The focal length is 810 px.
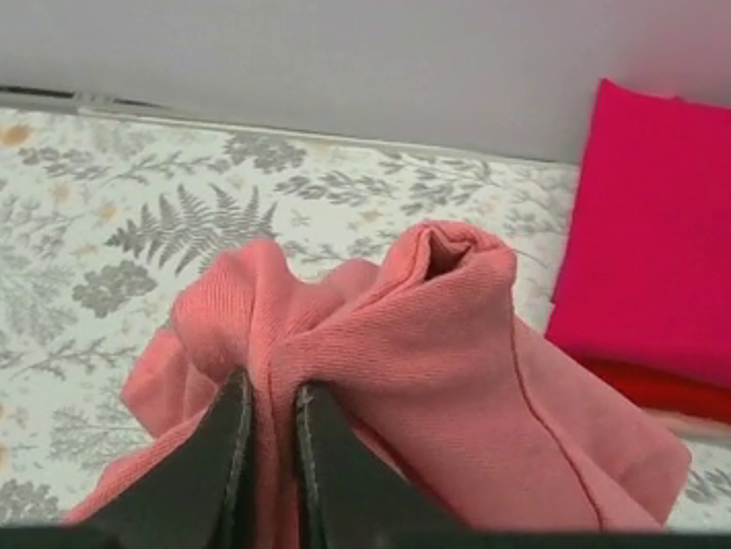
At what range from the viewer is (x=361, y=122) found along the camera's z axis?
2.438 feet

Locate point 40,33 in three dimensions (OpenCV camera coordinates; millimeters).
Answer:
(-316, -234, 758)

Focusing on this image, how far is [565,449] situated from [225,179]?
60.8 cm

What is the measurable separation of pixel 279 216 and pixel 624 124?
0.287 metres

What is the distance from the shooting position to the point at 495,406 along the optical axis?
15.8cm

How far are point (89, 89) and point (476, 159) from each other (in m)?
0.401

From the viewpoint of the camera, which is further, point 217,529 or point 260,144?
point 260,144

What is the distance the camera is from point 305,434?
0.109 metres

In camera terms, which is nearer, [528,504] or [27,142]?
[528,504]

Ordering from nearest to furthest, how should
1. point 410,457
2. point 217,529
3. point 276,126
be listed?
point 217,529
point 410,457
point 276,126

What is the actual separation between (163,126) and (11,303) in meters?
0.225

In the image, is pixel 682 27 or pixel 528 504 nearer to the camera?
pixel 528 504

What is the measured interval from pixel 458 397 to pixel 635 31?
51.0cm

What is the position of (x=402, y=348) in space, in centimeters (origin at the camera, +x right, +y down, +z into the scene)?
(0.6, 1.3, 14.5)

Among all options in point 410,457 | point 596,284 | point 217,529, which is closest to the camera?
point 217,529

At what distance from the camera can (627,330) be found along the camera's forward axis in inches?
20.79

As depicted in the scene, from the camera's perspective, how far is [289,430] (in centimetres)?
12.9

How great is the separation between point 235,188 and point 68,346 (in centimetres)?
20.3

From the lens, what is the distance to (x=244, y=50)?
0.706m

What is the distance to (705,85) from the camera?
0.619 meters

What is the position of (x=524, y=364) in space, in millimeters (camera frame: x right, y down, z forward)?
(31, 18, 166)

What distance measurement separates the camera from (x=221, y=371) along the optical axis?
149mm

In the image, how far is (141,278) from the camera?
685 millimetres
